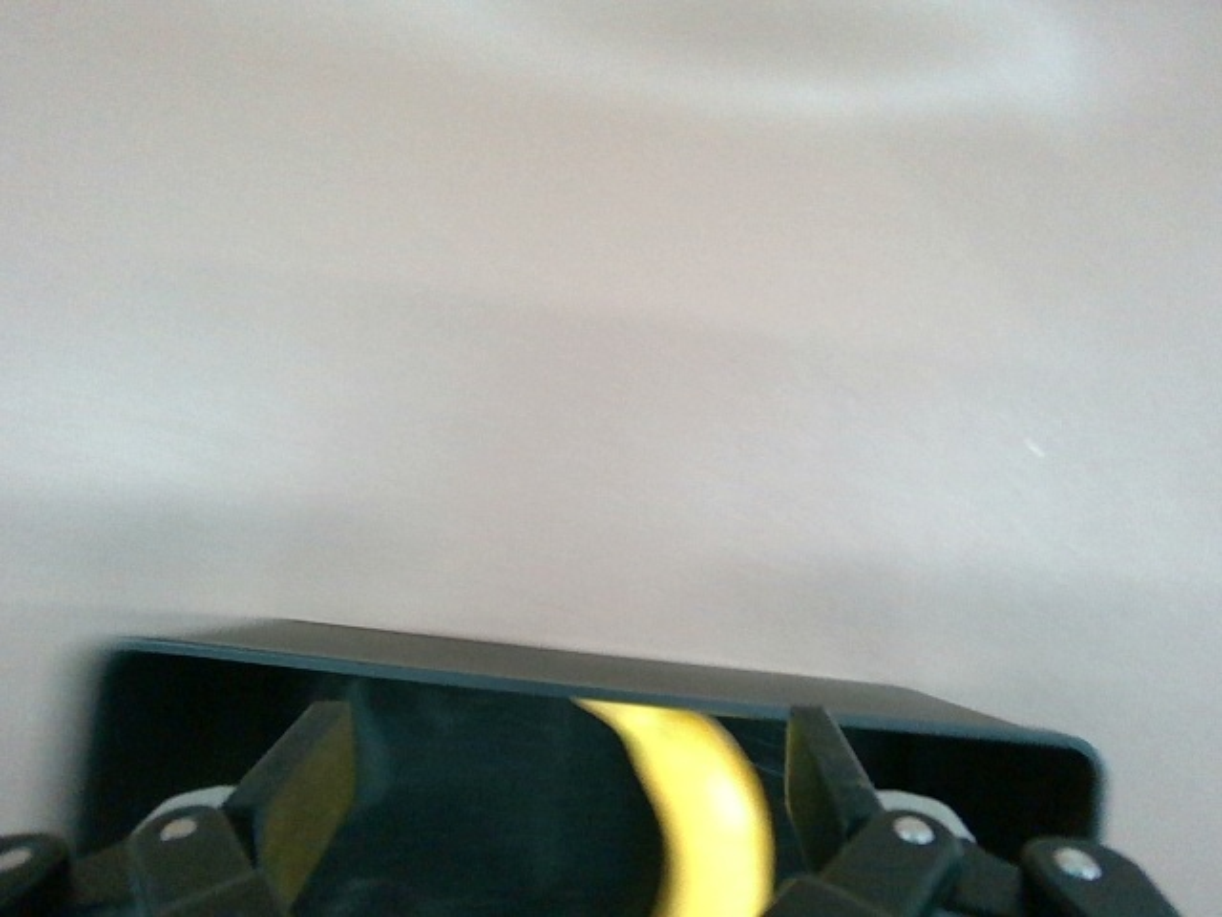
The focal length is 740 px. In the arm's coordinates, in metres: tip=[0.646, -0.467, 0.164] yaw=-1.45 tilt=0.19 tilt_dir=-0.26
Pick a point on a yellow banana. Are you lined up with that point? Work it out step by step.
Yellow banana: pixel (697, 778)
Going straight down, the gripper lands at: (569, 643)
Offset right in the picture ≈ 0.045 m
Offset up in the picture ≈ -0.041 m
Picture right, in the arm's axes = (cos(yaw), sin(yaw)) = (cos(-1.45), sin(-1.45)) = (0.121, -0.993)
Picture up, in the arm's axes = (-sin(yaw), cos(yaw)) = (0.993, 0.121)
Move = offset right · picture right + offset up · picture up = 0.045 · (0.121, -0.993) + (-0.041) · (0.993, 0.121) = (-0.035, -0.050) m
New position = tip + move = (0.646, -0.467) + (-0.035, -0.050) = (0.611, -0.517) m
Length of the move = √((-0.035)² + (-0.050)²) = 0.061 m
Lined up (within 0.02 m)? 0.061 ≥ 0.02, so no
